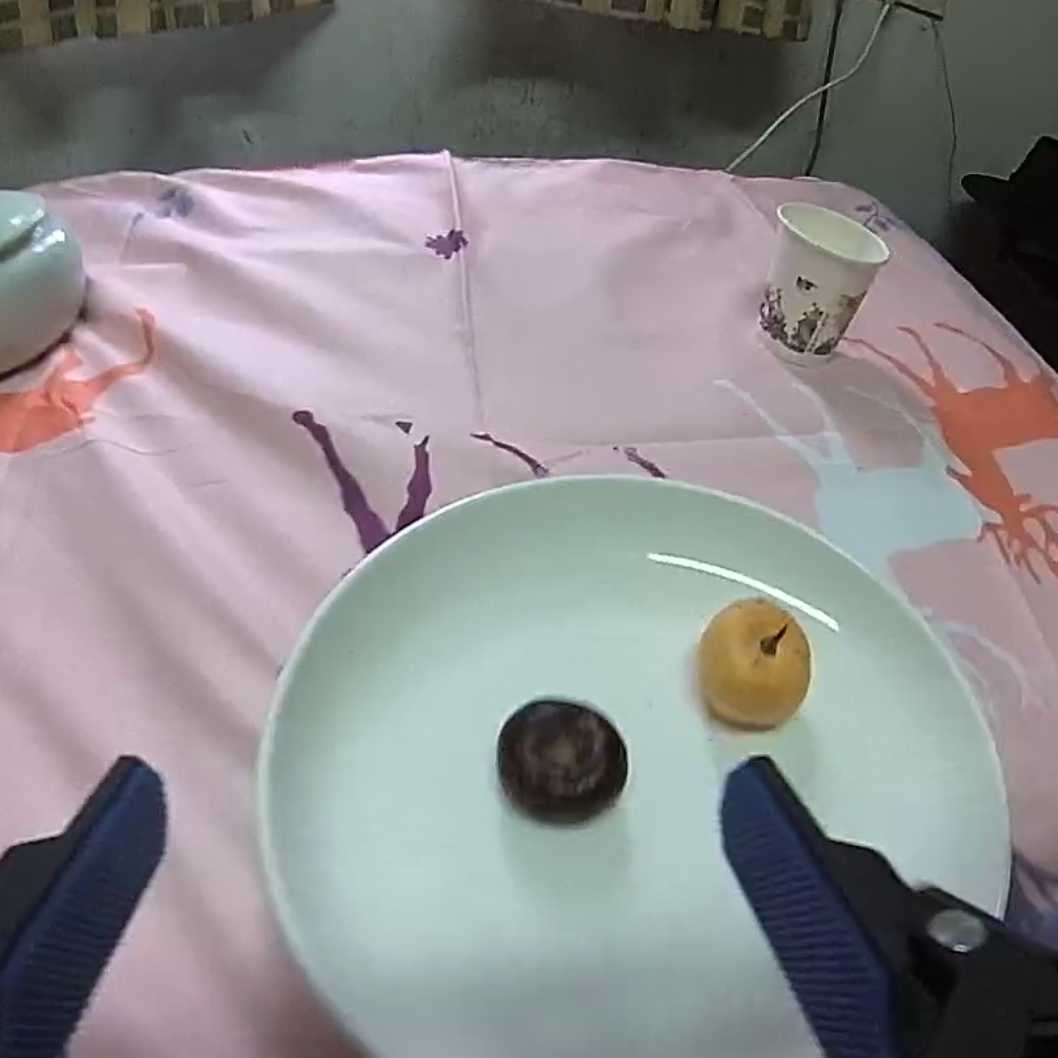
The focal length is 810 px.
Q: Someone says the dark purple-brown fruit located at <559, 752> is farther from the camera than the paper cup. Are they right?
A: No
Q: If this photo were flipped horizontally, which side of the dark purple-brown fruit located at <559, 752> would the paper cup appear on, left or right?
A: Left
Q: Pushing the paper cup leftward: does that bring it nearer the image centre?
A: Yes
Q: A robot must accept the correct claim about distance to the camera. Which does it accept: the paper cup is nearer or the dark purple-brown fruit located at <559, 752> is nearer?
A: The dark purple-brown fruit is nearer
